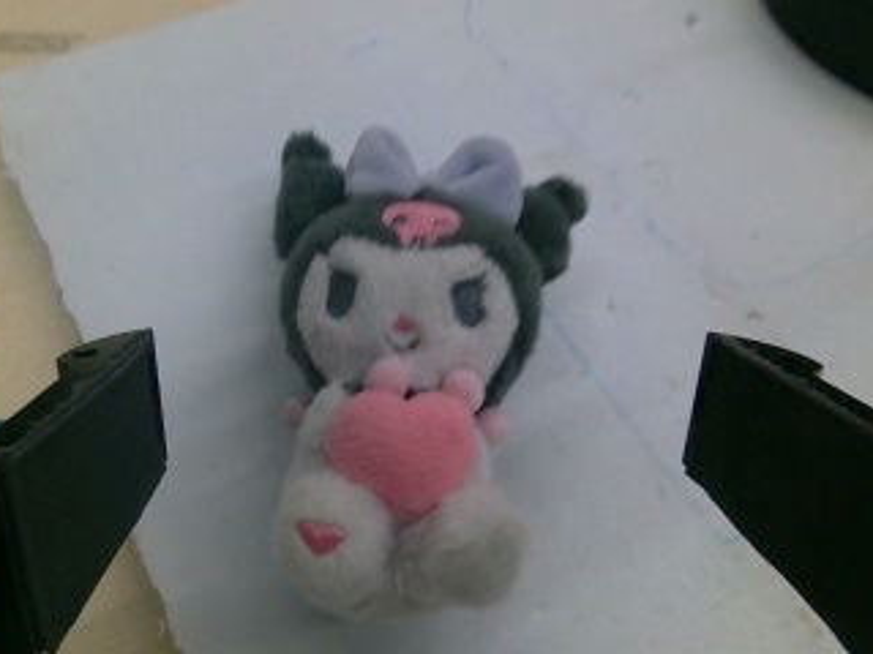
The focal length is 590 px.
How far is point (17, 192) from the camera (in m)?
0.21
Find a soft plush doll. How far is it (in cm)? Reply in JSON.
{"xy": [424, 254], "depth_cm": 13.2}
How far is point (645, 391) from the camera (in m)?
0.18
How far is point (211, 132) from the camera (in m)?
0.21
